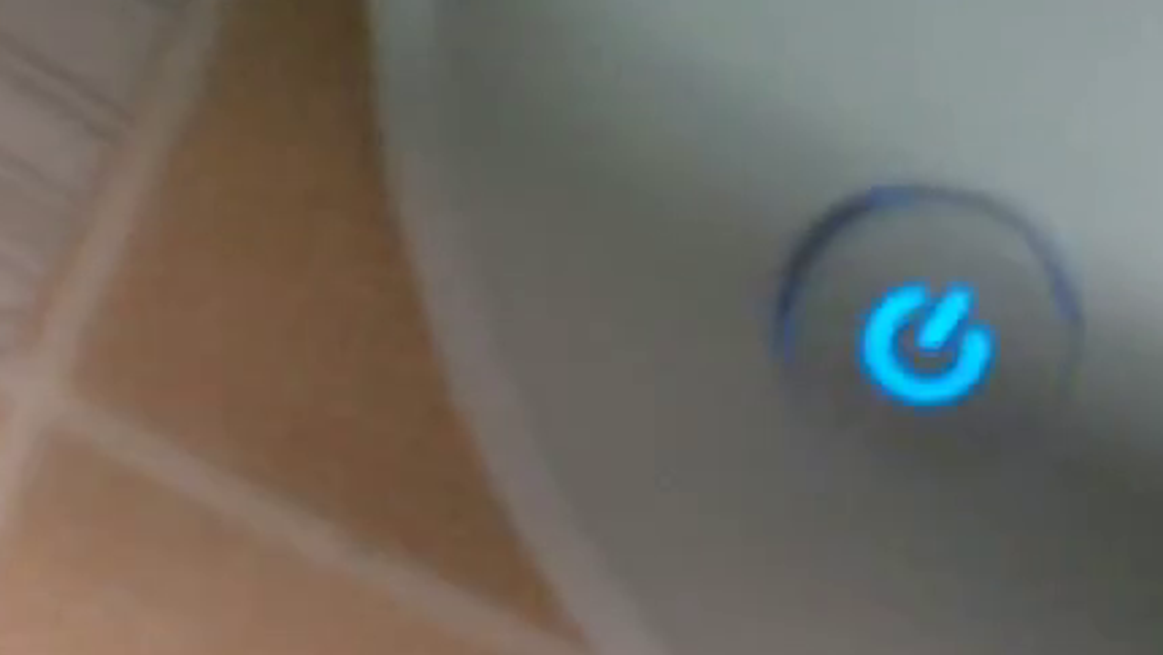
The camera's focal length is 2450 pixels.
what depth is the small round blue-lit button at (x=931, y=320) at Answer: 13.3 cm
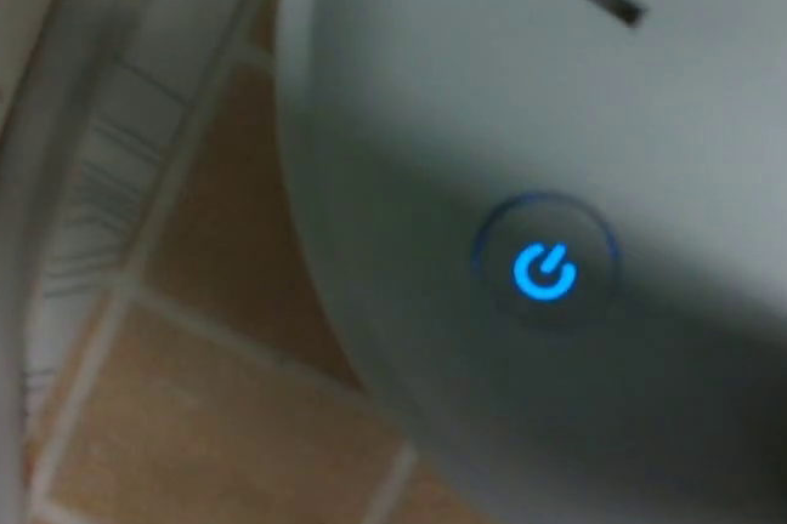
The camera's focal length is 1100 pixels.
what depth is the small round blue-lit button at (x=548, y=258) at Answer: 12.2 cm
